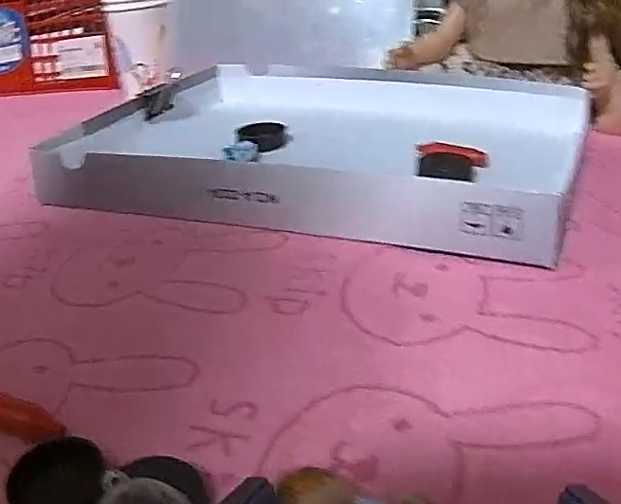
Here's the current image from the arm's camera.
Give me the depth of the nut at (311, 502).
About 172 mm from the camera.
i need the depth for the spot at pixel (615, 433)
Maybe 204 mm.
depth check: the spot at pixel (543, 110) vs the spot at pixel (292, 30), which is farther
I'd go with the spot at pixel (292, 30).
